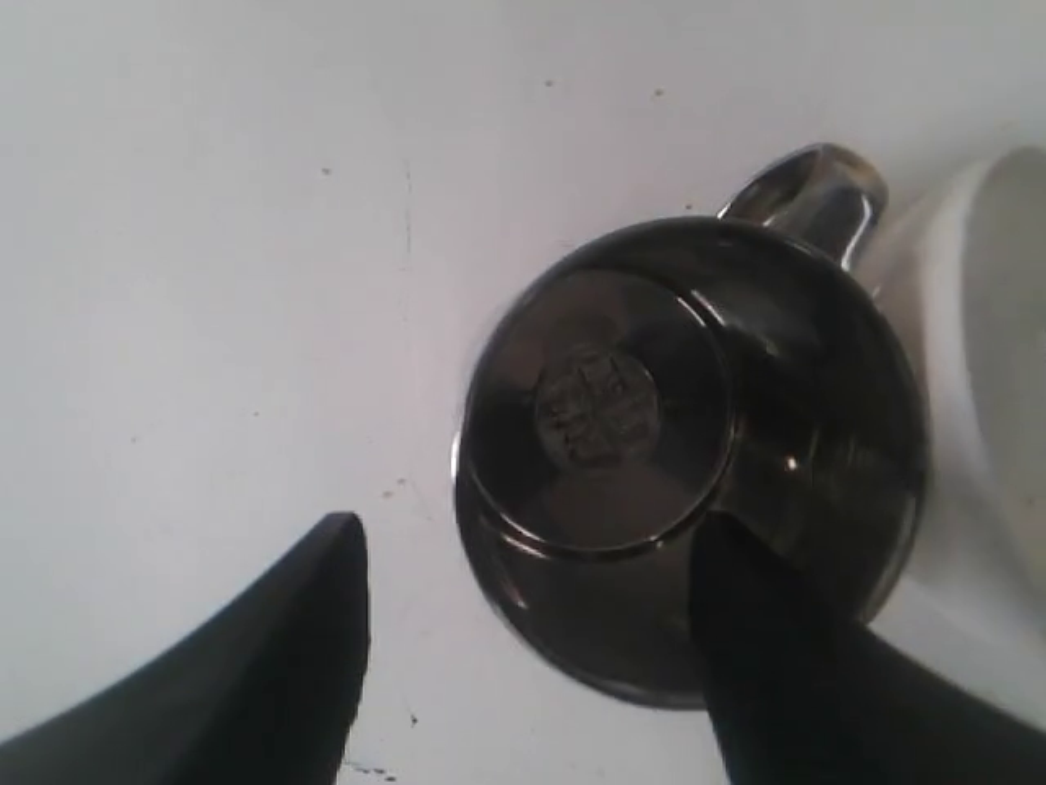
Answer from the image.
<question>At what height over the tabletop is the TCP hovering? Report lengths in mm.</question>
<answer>~90 millimetres</answer>
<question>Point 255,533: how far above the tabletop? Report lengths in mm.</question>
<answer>~0 millimetres</answer>
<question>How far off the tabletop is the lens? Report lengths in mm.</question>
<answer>~209 millimetres</answer>
